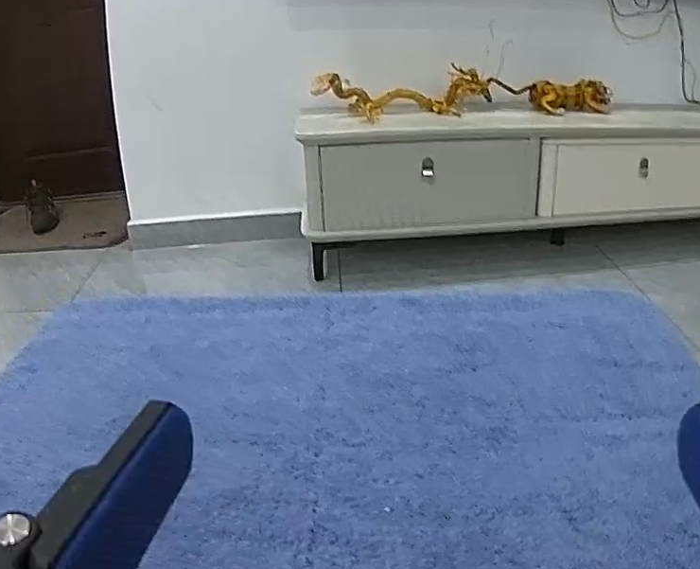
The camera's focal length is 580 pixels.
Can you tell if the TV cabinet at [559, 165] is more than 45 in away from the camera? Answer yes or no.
Yes.
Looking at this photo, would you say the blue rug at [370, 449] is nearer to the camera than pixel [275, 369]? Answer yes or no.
Yes.
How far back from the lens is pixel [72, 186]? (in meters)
Depth: 2.311 m.
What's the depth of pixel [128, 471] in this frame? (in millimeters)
I'd estimate 90 mm.
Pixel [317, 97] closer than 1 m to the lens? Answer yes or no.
No.
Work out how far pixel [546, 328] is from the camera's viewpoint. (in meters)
The depth is 0.463 m.
